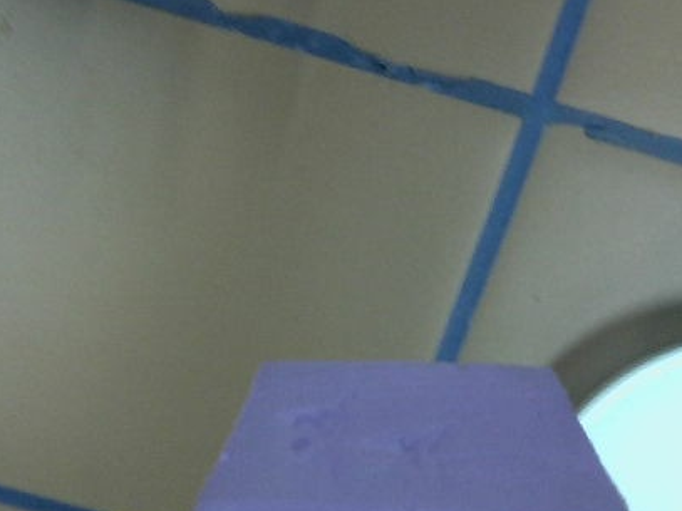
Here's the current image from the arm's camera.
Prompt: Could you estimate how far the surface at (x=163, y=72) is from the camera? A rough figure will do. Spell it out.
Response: Twelve inches.

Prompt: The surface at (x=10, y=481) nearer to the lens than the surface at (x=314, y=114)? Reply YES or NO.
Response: NO.

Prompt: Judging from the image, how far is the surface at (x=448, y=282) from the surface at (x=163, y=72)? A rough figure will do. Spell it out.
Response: Six inches.

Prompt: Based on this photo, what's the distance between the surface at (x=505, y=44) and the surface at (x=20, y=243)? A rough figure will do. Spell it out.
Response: Nine inches.

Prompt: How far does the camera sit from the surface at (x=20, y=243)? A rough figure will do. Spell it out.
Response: Thirteen inches.

